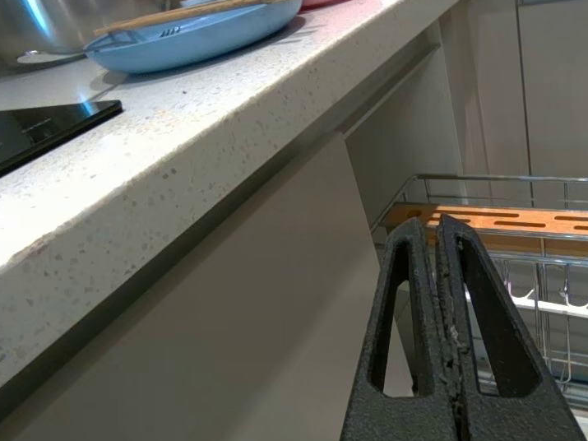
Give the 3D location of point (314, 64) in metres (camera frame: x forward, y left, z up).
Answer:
(0.389, -0.016, 0.110)

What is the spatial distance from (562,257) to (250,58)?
0.407 m

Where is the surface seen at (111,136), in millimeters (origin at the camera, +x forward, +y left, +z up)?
(338, 105, 49)

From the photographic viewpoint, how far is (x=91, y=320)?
289 millimetres

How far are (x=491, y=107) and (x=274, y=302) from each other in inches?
19.98

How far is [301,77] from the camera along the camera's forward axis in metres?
0.376

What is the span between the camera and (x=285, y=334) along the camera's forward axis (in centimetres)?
40.7

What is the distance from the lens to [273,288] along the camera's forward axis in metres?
0.396

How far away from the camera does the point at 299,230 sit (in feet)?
1.380

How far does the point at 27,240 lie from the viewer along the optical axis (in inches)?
9.32

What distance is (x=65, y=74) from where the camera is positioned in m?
0.603

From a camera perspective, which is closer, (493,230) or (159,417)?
(159,417)

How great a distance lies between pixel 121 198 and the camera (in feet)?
0.869

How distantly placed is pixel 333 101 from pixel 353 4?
16.9cm

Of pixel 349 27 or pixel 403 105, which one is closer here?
pixel 349 27

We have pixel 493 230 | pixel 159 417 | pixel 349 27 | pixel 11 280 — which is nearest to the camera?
pixel 11 280

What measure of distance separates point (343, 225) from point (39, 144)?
0.235 metres

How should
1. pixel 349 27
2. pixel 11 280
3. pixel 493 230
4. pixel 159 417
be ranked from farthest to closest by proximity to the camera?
pixel 493 230, pixel 349 27, pixel 159 417, pixel 11 280

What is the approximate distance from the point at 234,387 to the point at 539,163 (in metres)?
0.589

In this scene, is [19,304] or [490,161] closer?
[19,304]

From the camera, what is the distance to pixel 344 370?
0.480 meters

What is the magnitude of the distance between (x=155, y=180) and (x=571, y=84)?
603mm

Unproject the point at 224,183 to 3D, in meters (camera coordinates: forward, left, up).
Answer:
(0.317, 0.038, 0.021)
